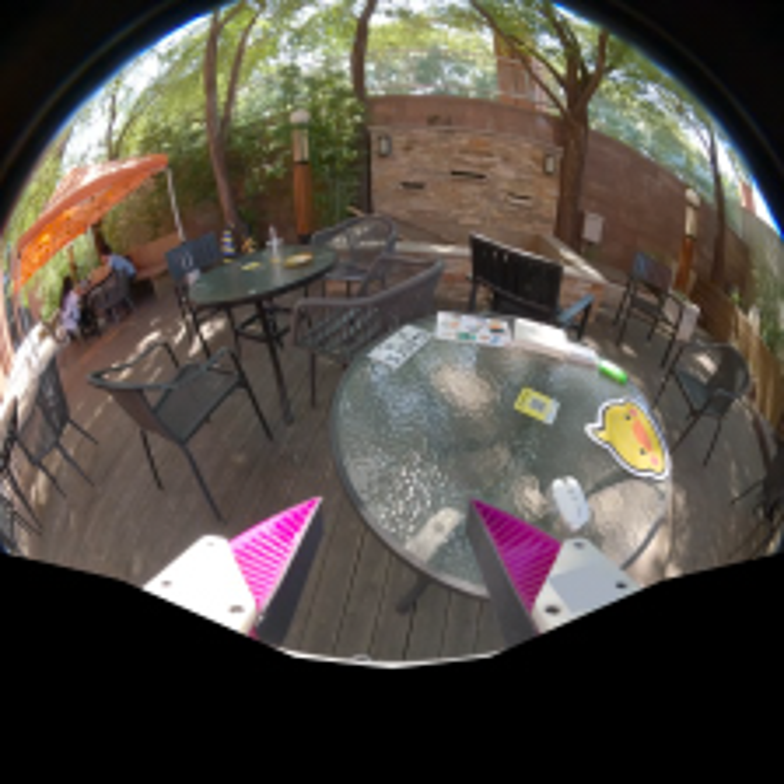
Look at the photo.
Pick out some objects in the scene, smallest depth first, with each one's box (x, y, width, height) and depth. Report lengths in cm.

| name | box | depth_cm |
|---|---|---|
| yellow duck mouse pad | [584, 399, 84, 81] | 52.0 |
| yellow card | [514, 388, 46, 36] | 59.2 |
| green marker | [598, 360, 28, 25] | 65.2 |
| sticker sheet | [368, 326, 62, 42] | 73.4 |
| sticker sheet | [434, 312, 77, 34] | 79.6 |
| black metal chair | [294, 256, 150, 150] | 94.9 |
| black metal chair | [88, 343, 185, 179] | 99.5 |
| black metal chair | [469, 234, 126, 106] | 118.8 |
| black metal chair | [164, 231, 102, 126] | 182.4 |
| black metal chair | [312, 214, 84, 84] | 221.2 |
| wooden lamp post | [290, 108, 25, 134] | 270.3 |

